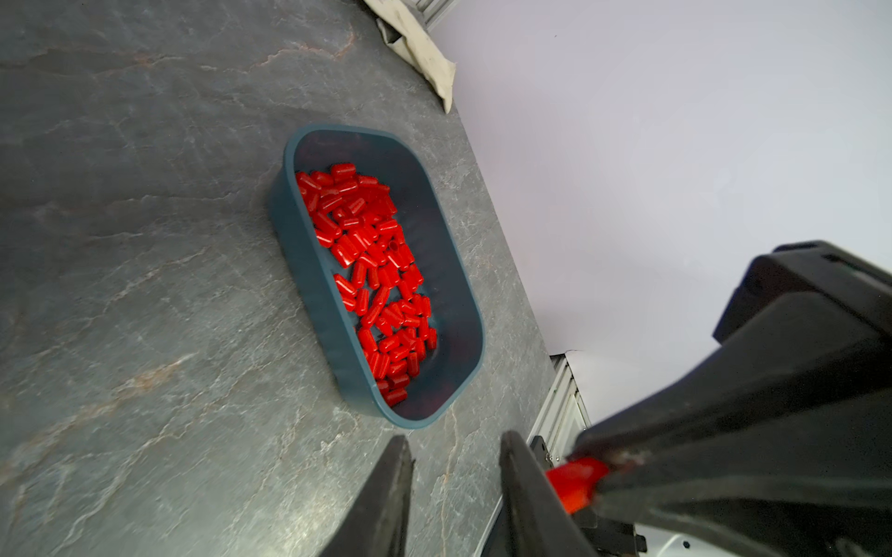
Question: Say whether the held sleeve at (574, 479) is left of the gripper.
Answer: Nope.

